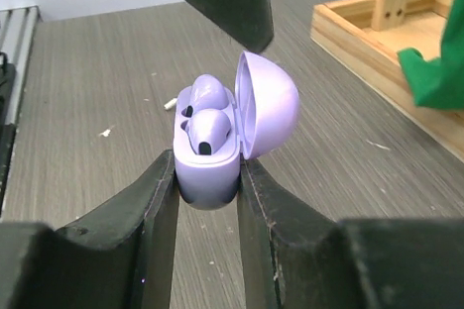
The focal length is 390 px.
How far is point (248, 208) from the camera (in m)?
0.10
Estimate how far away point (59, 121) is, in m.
0.45
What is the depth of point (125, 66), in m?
0.54
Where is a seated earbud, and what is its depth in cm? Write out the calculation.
Pixel: (209, 125)
Endpoints: (202, 110), (217, 151)
Span in the image = √((217 − 202)² + (151 − 110)²) = 44 px
Physical span ≈ 1.4 cm
Depth = focal length × physical span / span in the image = 390 × 1.4 / 44 = 12.4 cm
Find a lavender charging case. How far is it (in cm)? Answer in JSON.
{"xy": [262, 110], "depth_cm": 11.1}
